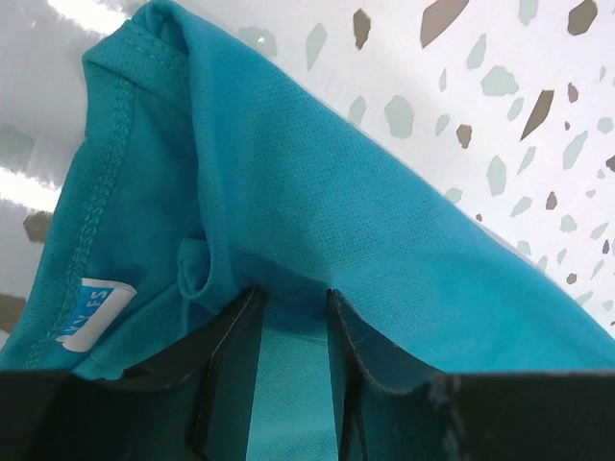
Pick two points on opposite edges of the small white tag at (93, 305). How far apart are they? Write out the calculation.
True size ≈ 2.6 cm
Opposite edges: (62, 343), (113, 282)
Size in the image = √((113 − 62)² + (343 − 282)²) = 80 px
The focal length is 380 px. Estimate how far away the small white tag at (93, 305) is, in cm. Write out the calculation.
Distance from the camera = focal length × true size ÷ size in the image = 380 × 2.6 ÷ 80 = 12.3 cm
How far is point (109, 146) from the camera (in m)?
0.11
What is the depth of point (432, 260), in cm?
16.8
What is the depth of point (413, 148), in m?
0.16
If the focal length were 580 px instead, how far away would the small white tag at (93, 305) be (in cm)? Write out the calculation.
Distance from the camera = focal length × true size ÷ size in the image = 580 × 2.6 ÷ 80 = 18.9 cm
